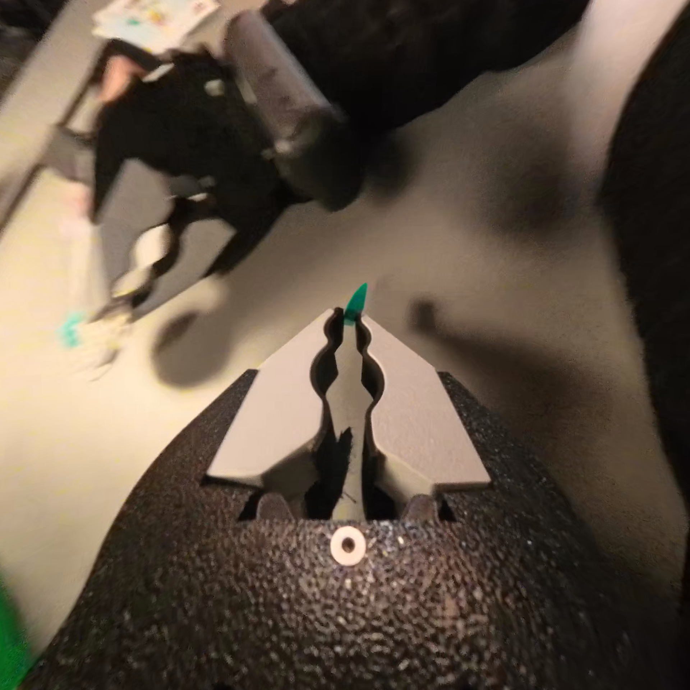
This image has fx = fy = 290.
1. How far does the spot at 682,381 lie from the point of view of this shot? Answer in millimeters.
117 mm
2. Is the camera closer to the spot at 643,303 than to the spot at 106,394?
yes
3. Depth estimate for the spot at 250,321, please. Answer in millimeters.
204 mm
